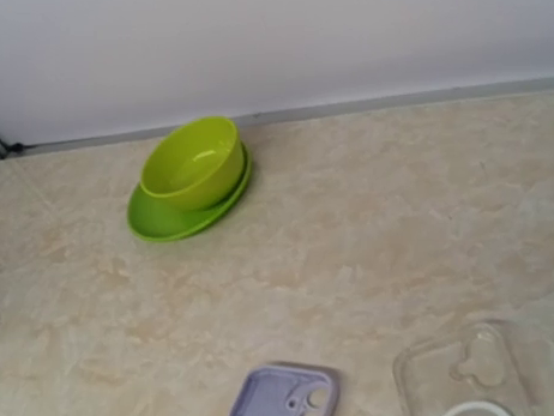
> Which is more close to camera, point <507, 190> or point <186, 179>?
point <507, 190>
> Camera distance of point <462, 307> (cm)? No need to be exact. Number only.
42
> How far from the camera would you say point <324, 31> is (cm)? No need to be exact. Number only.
61
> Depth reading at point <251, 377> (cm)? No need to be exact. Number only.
46
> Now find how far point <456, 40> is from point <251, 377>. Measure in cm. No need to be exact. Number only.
36
